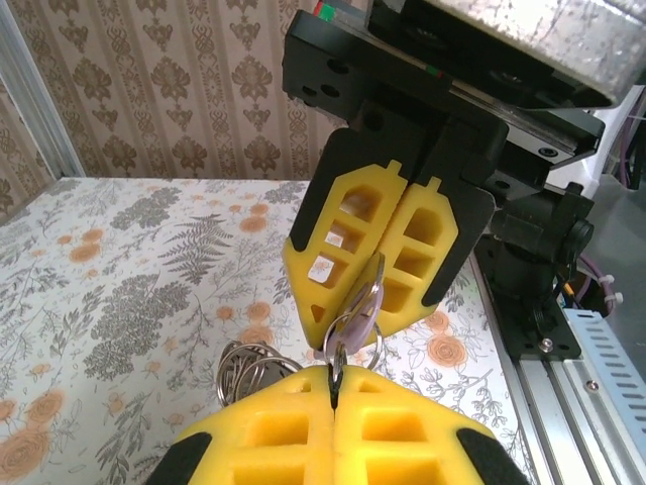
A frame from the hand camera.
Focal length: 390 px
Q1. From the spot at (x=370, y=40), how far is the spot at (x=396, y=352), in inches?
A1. 13.7 inches

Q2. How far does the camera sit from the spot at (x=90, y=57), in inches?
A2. 25.6 inches

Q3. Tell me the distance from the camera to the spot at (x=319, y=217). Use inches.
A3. 4.6 inches

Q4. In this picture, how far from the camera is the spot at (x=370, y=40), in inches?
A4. 4.4 inches

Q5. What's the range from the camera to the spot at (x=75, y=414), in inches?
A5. 14.2 inches

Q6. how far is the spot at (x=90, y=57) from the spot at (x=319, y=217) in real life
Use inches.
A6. 28.6 inches

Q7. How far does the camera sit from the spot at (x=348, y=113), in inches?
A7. 5.4 inches

